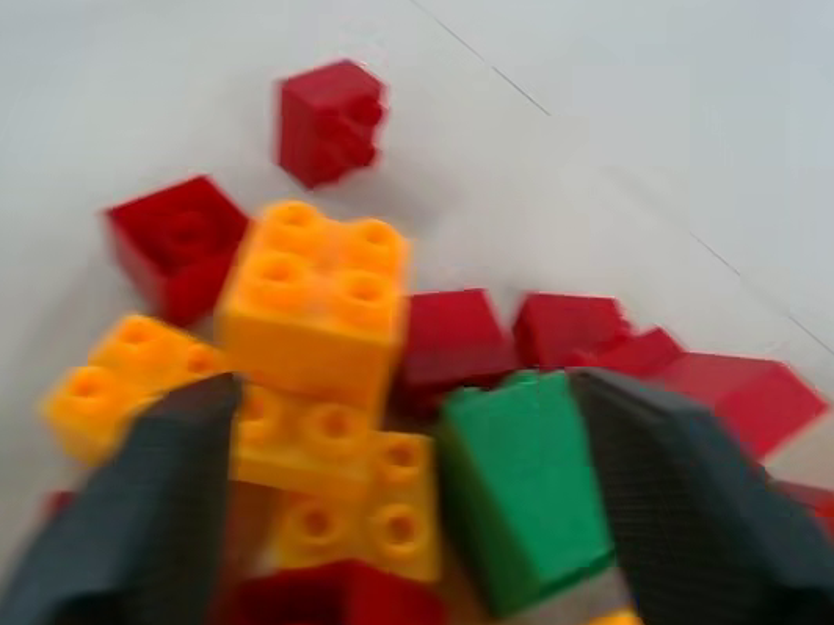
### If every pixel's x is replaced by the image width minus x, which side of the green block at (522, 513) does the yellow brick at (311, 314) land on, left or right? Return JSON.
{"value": "right"}

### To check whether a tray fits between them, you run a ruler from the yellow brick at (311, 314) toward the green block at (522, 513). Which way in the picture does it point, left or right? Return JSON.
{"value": "right"}

